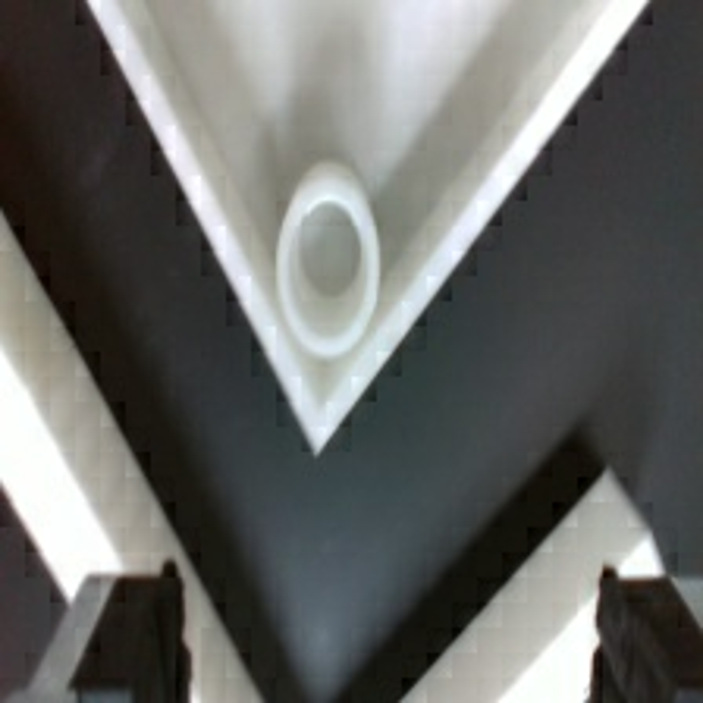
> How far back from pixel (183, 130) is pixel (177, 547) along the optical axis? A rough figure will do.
Around 2 inches
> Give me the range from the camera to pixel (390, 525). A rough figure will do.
Around 8 inches
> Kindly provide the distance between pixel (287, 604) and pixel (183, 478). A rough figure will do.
Around 2 inches
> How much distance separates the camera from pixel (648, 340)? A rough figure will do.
Around 8 inches
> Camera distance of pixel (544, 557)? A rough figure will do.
Around 8 inches
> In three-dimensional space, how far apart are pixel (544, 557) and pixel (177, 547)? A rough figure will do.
Around 6 inches
